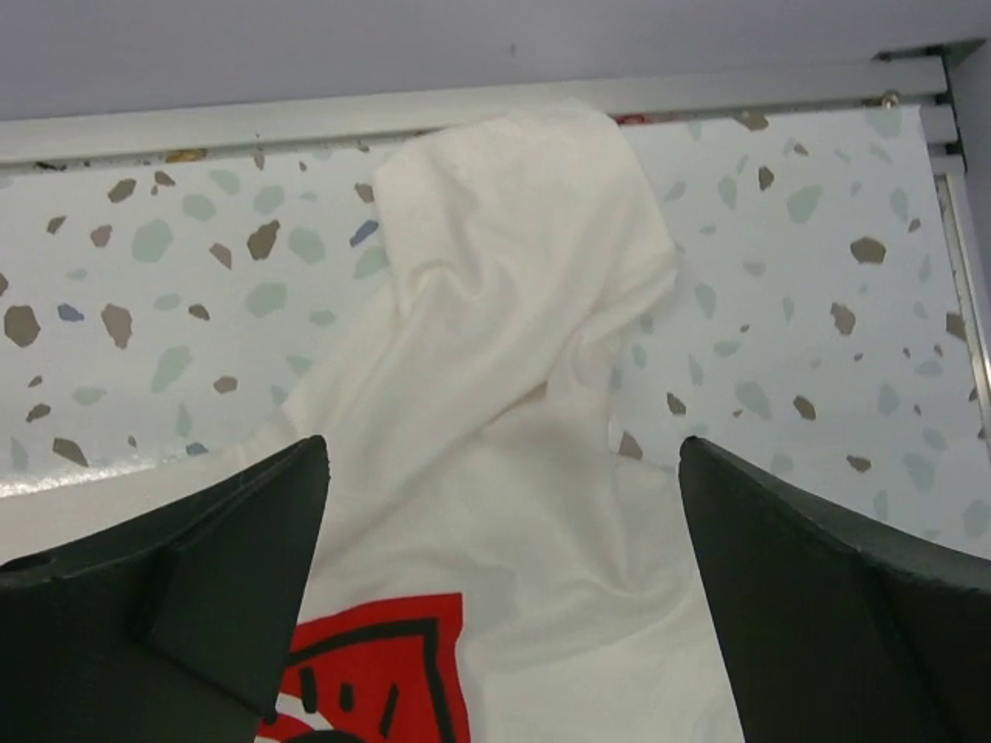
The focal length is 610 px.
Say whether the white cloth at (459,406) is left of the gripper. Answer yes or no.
Yes.
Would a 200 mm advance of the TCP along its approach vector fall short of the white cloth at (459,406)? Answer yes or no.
No.
